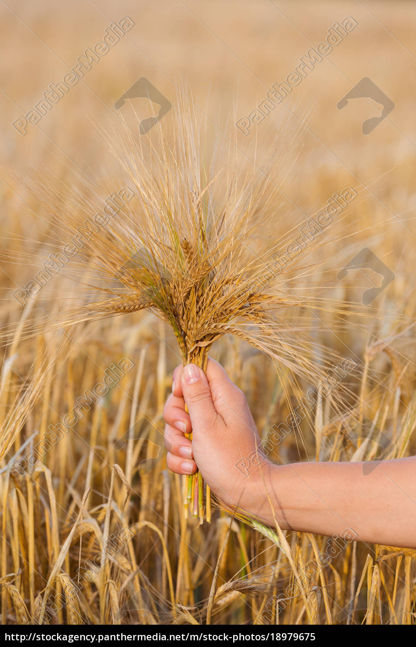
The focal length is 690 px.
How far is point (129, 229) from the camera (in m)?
0.562
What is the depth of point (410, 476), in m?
0.512
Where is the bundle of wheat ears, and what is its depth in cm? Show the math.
Location: (196, 254)
Edge pixels: (106, 134), (332, 396)
Size in the image = √((332 − 106)² + (396 − 134)²) = 346 px
Physical size ≈ 28.0 cm
Depth = focal length × physical size / size in the image = 690 × 28.0 / 346 = 55.8 cm
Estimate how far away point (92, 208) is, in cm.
56.5
